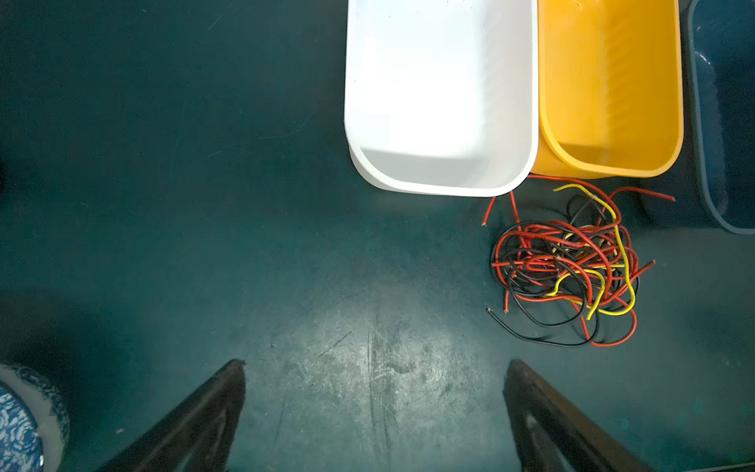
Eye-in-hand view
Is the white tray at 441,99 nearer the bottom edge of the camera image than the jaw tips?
no
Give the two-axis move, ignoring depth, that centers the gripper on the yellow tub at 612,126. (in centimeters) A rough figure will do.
right: 29, up: 5
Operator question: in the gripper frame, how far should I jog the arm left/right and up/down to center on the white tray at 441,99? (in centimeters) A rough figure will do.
right: 8, up: 8
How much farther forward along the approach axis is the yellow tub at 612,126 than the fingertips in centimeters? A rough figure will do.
26
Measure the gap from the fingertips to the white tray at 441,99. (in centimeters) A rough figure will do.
27
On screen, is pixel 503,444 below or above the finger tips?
below
